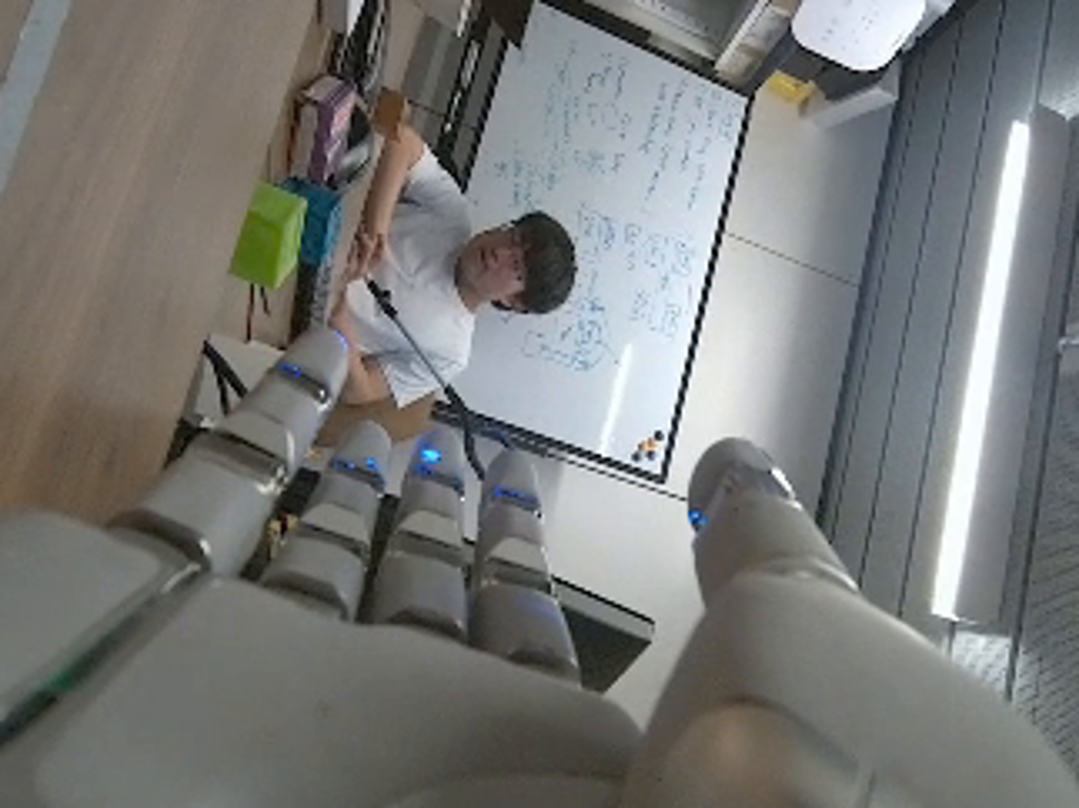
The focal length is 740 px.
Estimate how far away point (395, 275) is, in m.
1.684
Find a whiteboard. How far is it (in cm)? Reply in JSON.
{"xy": [616, 131], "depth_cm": 224.0}
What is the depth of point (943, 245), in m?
2.339
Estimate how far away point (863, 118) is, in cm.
279.5
